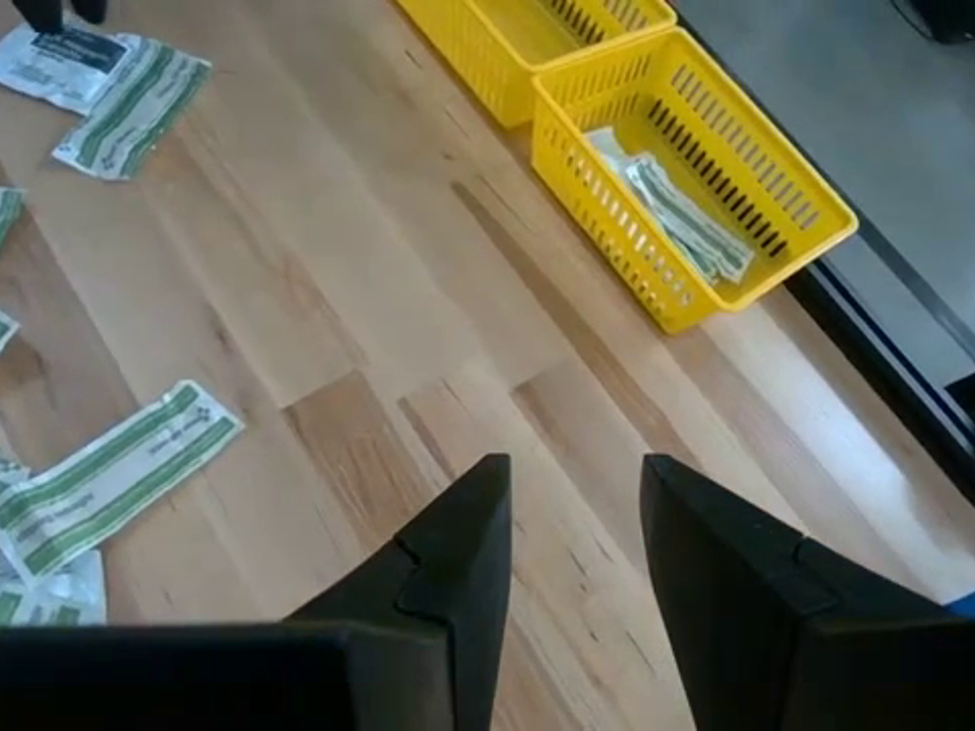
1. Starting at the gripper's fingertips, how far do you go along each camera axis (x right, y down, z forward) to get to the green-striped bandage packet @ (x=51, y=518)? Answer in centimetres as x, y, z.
(-17.6, 3.5, 12.0)
